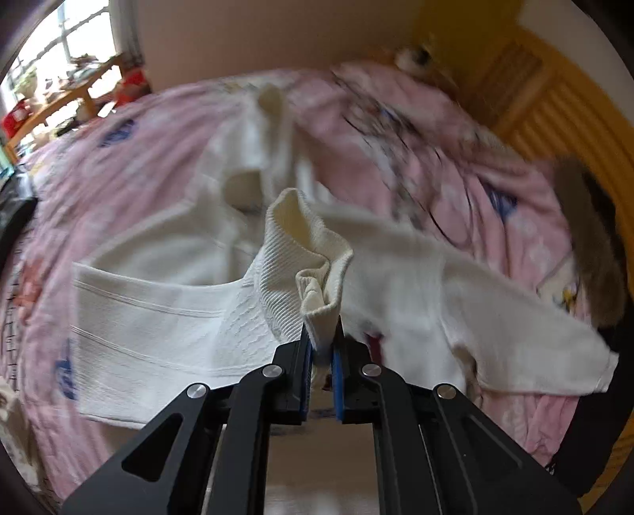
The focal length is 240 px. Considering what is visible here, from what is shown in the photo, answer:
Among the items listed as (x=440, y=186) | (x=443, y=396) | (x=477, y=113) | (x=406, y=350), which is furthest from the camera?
(x=477, y=113)

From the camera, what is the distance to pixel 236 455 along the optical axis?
0.042m

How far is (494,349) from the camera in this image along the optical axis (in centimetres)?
30.1

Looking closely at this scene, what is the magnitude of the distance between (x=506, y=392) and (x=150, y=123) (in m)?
0.949

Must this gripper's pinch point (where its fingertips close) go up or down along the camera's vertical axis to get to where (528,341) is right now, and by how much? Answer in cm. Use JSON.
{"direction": "down", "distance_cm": 9.4}

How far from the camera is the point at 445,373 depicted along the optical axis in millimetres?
262

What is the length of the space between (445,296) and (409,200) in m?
0.169

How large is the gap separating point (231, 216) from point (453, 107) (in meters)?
0.554

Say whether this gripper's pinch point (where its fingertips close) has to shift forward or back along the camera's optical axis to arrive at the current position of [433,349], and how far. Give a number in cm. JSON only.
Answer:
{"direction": "forward", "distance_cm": 14.7}

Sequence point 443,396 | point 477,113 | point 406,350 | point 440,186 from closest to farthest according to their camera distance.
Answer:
1. point 443,396
2. point 406,350
3. point 440,186
4. point 477,113

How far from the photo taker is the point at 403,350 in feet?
0.912

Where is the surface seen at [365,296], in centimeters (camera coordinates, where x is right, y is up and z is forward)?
(5.5, -3.3, 29.6)

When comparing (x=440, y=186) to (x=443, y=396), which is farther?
(x=440, y=186)

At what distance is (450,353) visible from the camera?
0.271 m

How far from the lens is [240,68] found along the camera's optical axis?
0.985m

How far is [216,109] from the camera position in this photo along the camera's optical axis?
0.481 metres

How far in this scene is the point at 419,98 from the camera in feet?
1.481

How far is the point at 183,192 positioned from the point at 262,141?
0.171 meters

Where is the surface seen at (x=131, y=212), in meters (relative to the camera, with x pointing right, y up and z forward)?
(-0.343, 0.103, 0.346)

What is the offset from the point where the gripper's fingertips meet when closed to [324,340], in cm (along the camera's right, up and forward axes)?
(0.2, 0.8, -4.1)

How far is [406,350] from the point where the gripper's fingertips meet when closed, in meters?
0.192

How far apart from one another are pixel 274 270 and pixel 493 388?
0.381 m

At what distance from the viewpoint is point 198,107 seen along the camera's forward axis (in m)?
0.480

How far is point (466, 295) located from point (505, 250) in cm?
15.9

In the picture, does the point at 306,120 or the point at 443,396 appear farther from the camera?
the point at 306,120

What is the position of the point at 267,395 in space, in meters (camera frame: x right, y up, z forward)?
(-0.016, -0.037, 0.065)

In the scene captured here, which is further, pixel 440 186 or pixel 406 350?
pixel 440 186
